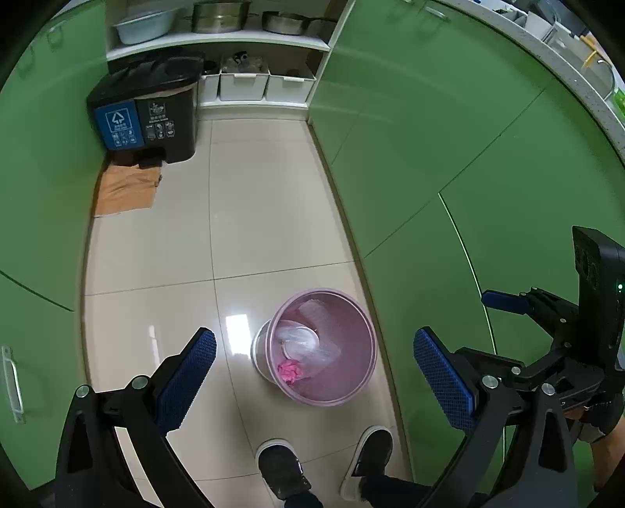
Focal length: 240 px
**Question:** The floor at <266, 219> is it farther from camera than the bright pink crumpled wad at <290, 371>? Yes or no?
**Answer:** Yes.

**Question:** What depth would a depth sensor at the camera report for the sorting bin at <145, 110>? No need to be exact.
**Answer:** 49 cm.

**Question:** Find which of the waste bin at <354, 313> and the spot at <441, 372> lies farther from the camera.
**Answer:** The waste bin at <354, 313>.

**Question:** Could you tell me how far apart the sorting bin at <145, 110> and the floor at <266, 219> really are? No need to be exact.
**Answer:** 58 cm.

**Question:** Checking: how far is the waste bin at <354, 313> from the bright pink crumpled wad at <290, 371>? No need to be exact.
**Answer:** 22 cm.

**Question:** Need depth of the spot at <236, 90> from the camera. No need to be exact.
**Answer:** 80 cm.

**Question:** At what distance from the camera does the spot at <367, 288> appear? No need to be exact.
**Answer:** 80 cm.

